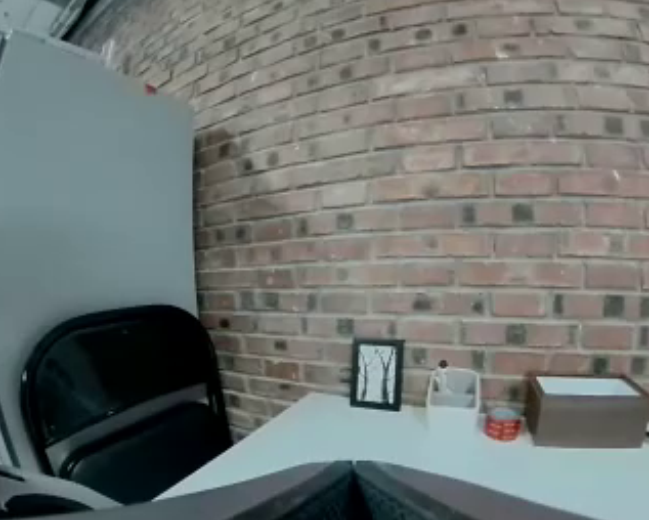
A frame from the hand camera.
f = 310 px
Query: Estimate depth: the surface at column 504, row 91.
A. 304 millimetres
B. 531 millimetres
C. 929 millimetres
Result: B.
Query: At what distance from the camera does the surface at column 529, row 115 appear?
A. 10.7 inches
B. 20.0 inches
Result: B.
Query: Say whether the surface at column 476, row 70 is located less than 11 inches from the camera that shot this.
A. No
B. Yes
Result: A.
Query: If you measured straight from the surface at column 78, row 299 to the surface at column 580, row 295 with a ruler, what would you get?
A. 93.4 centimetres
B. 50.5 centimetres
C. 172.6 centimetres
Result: A.
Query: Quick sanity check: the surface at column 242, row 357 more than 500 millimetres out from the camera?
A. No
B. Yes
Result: B.
